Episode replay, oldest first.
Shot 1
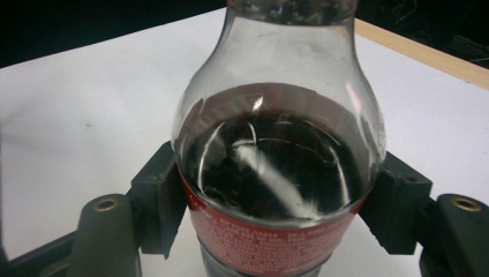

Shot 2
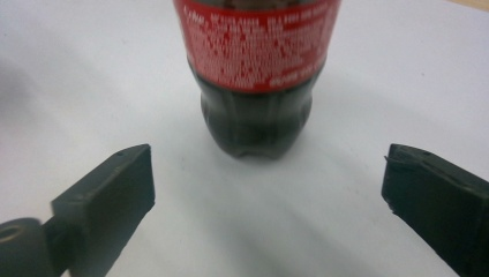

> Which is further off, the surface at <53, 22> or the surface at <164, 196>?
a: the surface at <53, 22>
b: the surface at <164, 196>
a
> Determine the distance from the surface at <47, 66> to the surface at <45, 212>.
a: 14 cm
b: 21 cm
a
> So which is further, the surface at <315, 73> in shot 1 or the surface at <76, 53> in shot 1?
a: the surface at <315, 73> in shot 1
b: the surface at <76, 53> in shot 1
b
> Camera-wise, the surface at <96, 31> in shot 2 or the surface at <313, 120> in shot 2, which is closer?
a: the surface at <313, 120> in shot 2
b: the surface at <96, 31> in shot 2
a
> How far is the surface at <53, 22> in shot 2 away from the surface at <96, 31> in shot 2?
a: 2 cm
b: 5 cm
b
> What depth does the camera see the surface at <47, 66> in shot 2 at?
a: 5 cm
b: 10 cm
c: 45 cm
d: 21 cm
d
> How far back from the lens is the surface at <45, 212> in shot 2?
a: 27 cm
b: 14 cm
b
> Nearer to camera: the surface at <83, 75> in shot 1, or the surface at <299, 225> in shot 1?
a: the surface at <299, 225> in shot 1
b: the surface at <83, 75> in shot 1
a
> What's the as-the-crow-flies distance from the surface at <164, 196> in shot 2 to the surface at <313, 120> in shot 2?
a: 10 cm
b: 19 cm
a
